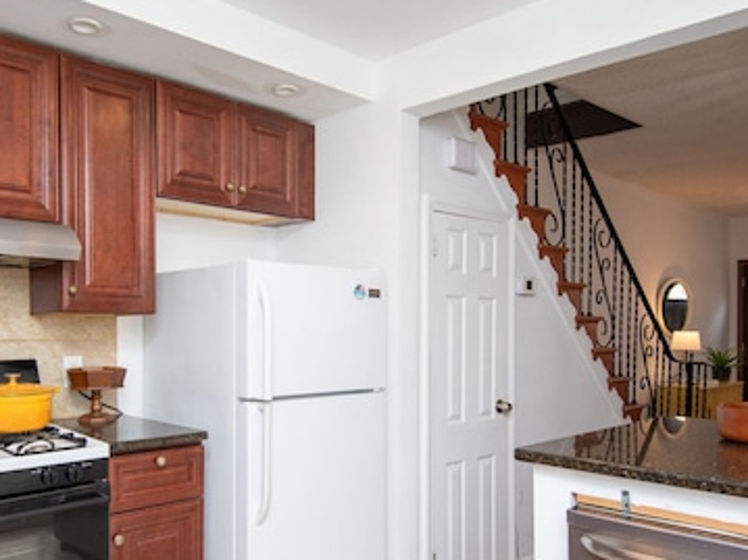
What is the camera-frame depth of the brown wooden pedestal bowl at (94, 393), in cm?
274.8
